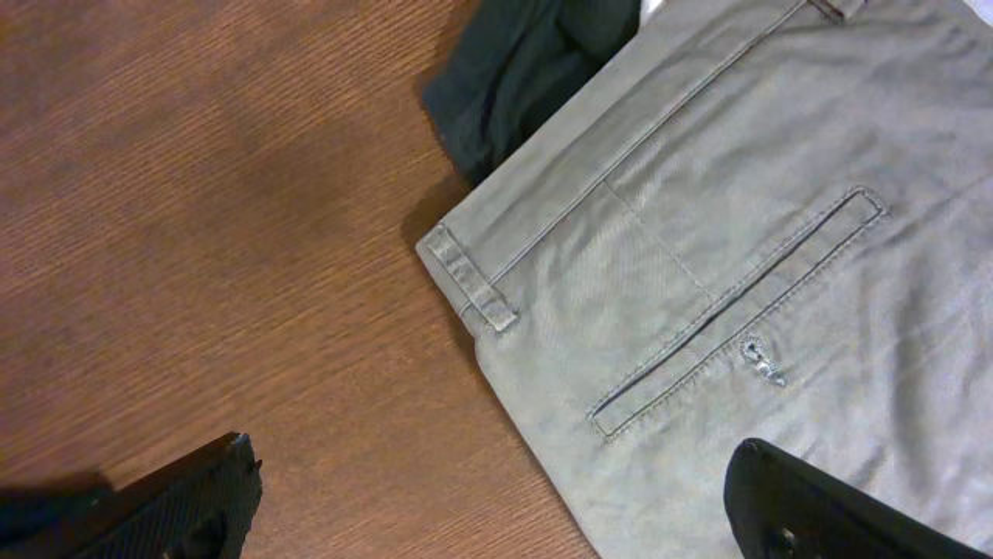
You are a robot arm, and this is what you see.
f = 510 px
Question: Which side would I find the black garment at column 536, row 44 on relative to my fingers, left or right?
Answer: right

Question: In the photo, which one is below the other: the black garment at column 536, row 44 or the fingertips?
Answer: the fingertips

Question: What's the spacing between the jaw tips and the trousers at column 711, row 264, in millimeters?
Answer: ~145 mm

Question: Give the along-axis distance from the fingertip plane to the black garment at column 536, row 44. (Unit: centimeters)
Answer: ~17.4 cm

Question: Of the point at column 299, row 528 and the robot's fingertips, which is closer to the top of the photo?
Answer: the robot's fingertips

